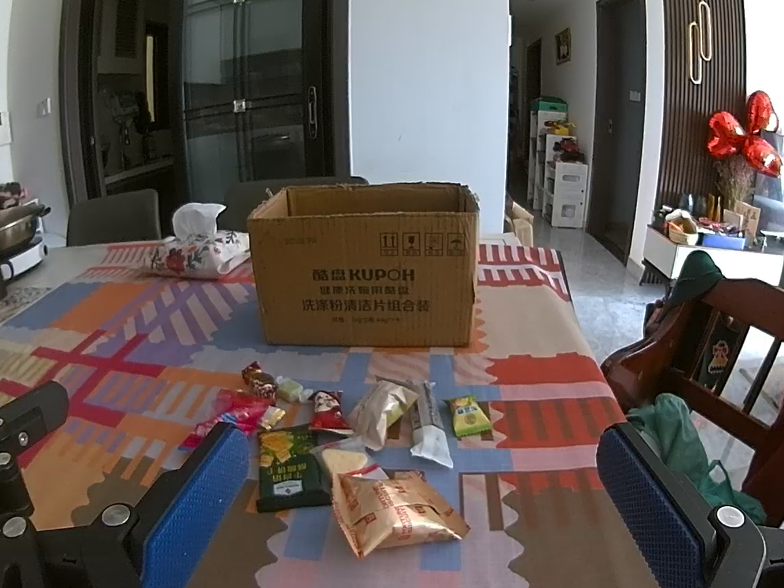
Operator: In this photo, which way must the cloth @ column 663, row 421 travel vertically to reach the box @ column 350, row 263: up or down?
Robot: up
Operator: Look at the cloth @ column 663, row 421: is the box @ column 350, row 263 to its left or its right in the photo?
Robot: left
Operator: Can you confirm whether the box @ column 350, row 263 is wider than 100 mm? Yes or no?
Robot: Yes.
